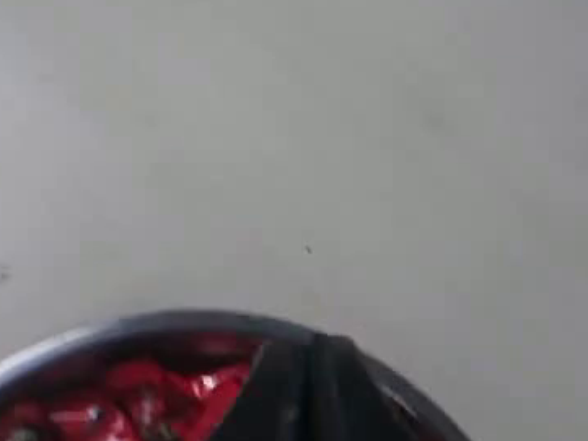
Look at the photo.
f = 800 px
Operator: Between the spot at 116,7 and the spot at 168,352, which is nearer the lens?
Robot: spot at 168,352
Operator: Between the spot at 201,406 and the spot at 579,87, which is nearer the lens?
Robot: spot at 201,406
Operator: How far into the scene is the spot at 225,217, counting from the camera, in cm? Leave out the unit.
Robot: 35.0
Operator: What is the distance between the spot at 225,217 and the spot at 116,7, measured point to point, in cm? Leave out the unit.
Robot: 12.6
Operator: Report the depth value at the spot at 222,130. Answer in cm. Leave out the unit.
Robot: 36.9
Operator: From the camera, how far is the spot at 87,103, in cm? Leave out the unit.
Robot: 36.6
